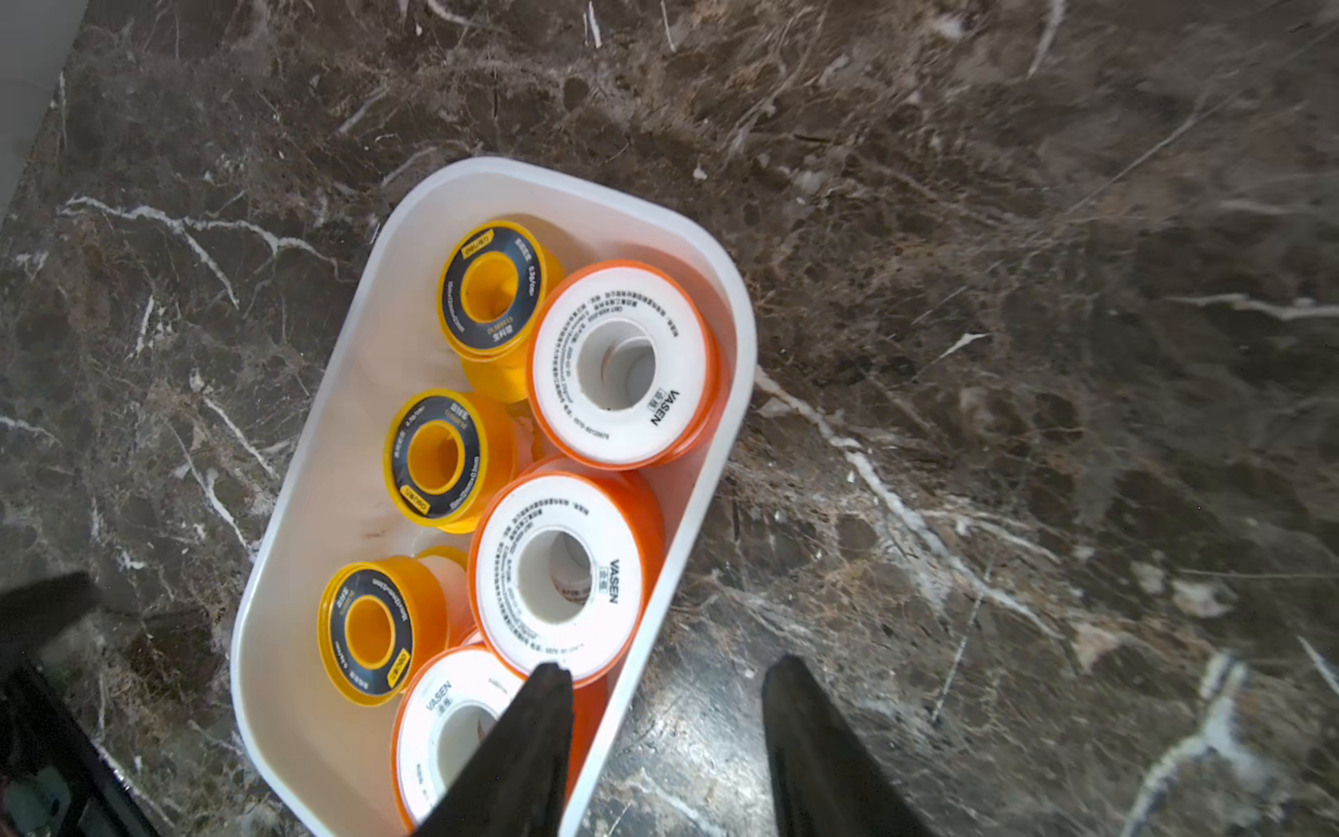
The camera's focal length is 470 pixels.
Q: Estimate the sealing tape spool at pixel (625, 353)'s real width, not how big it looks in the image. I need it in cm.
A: 7.4 cm.
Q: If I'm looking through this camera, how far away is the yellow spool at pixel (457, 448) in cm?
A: 19.8 cm.
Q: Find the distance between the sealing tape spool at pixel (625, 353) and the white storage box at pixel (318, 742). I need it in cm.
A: 19.4 cm.
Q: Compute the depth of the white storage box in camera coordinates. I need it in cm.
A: 19.1 cm.
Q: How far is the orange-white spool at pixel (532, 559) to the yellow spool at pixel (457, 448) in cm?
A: 5.5 cm.
